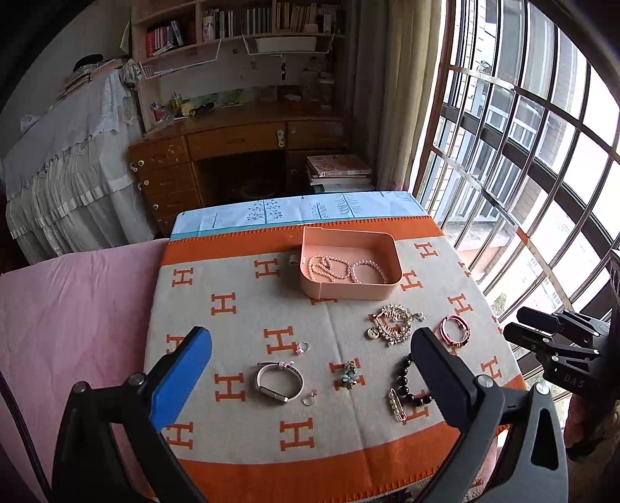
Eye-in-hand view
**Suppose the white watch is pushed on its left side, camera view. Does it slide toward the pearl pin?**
Yes.

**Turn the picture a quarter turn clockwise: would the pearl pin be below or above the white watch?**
Below.

